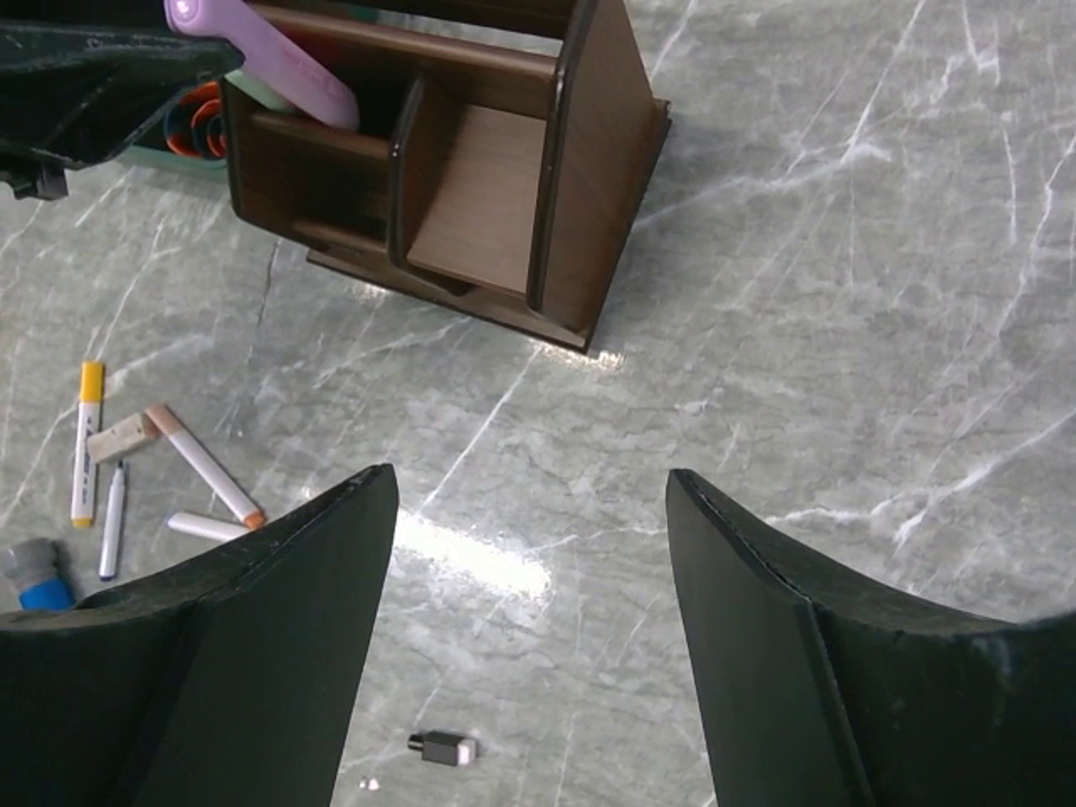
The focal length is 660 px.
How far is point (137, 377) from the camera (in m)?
0.487
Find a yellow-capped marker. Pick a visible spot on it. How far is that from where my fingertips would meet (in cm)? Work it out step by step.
Where the fingertips would meet: at (526, 482), depth ~ 14.9 cm
Yellow-capped marker: at (84, 491), depth ~ 48.7 cm
Forward = object depth - fingertip depth = 48.7 - 14.9 = 33.8 cm
Right of the fingertips ~ -34.1 cm
Down from the fingertips ~ 5.0 cm
Distance = sqrt(forward**2 + right**2 + down**2) = sqrt(33.8**2 + (-34.1)**2 + 5.0**2) = 48.3 cm
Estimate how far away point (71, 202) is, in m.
0.515
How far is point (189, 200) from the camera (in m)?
0.480
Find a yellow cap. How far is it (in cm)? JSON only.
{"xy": [91, 394], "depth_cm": 49.1}
